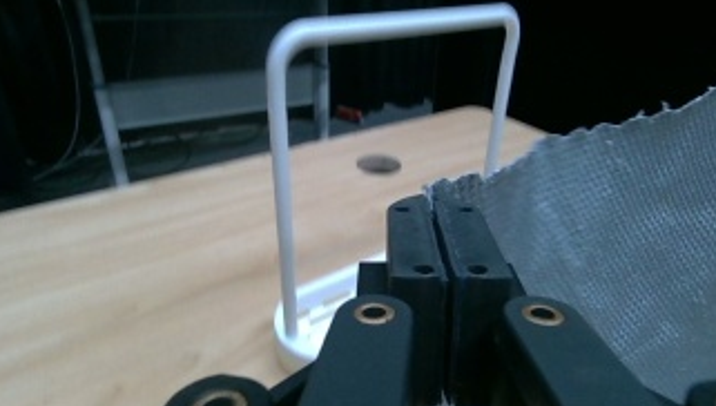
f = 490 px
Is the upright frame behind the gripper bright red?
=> No, the upright frame is white.
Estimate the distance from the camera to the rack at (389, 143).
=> 23.0 inches.
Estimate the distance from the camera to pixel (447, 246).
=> 3.4 inches.
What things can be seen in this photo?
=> A black gripper, a grey cloth with a frayed edge, a white frame on a base, and a wooden table with a round hole are in view.
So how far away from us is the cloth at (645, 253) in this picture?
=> 7.3 inches.
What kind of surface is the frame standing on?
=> It is standing on a light wood-coloured tabletop.
